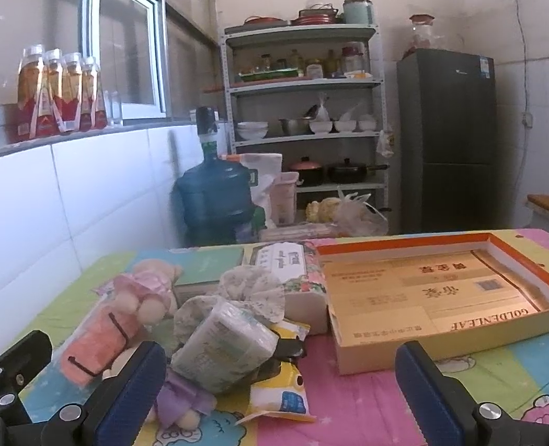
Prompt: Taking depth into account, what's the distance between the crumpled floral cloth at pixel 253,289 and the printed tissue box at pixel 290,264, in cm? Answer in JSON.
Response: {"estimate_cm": 7.2}

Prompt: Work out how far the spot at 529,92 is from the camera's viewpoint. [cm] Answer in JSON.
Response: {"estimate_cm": 141.7}

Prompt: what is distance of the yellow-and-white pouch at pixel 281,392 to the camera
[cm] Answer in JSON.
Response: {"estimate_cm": 21.5}

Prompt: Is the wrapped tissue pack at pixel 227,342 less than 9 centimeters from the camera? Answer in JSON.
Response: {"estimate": false}

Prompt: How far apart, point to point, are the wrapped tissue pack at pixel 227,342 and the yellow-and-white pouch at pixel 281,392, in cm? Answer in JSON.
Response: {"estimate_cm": 5.5}

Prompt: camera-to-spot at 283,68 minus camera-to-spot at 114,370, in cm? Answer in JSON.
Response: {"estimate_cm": 189.1}

